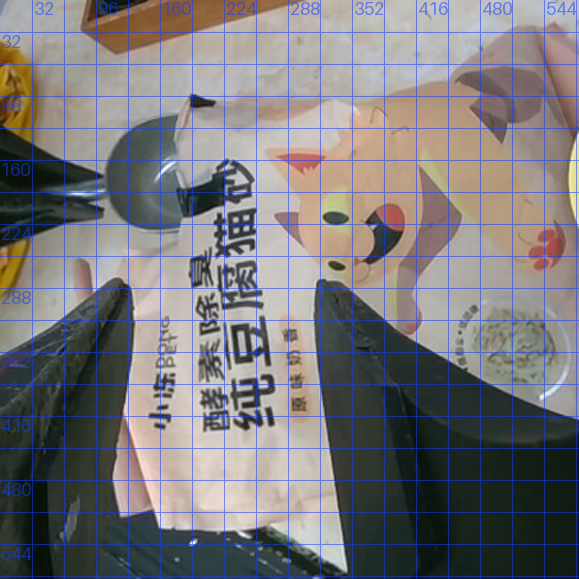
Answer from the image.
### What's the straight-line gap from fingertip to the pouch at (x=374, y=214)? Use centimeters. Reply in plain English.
Looks like 19.5 centimetres.

